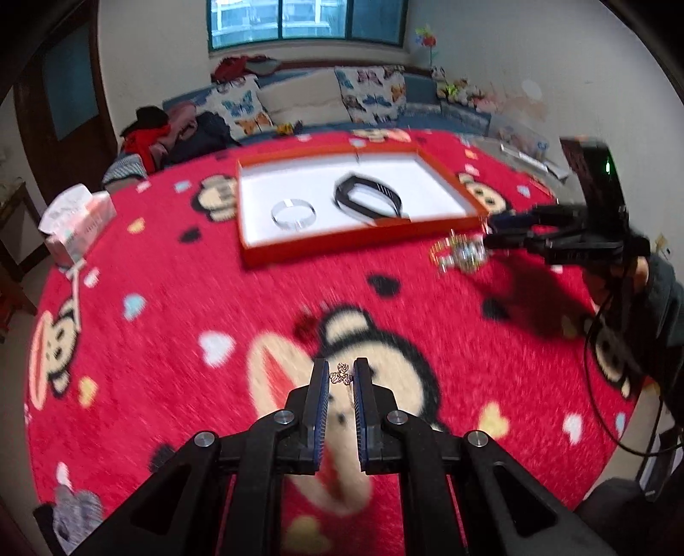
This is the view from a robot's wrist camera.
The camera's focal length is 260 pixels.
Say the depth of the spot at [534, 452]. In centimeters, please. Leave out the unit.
14.6
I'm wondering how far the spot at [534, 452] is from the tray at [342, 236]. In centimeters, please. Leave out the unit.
27.0
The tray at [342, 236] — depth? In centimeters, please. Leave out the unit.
25.3
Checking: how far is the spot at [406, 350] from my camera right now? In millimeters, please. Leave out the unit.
204
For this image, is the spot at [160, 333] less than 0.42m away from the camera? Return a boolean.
True
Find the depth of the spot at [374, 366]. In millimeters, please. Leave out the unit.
195
